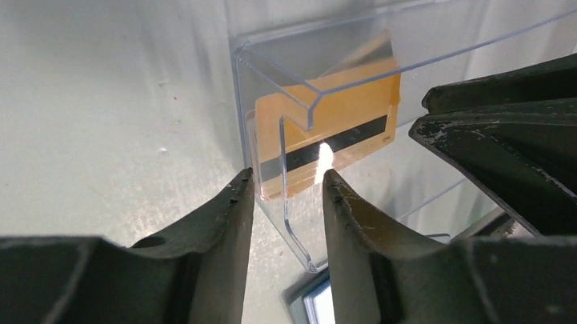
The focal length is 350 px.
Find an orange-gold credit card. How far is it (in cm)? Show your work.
Position in the image: (352, 131)
Endpoints: (253, 159), (399, 81)
Span in pixels = √((399 - 253)² + (159 - 81)²) = 166 px
True span ≈ 9.4 cm
Depth = focal length · true span / span in pixels = 350 · 9.4 / 166 = 19.8 cm
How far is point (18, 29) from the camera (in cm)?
11.0
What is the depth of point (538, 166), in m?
0.14
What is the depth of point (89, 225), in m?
0.16
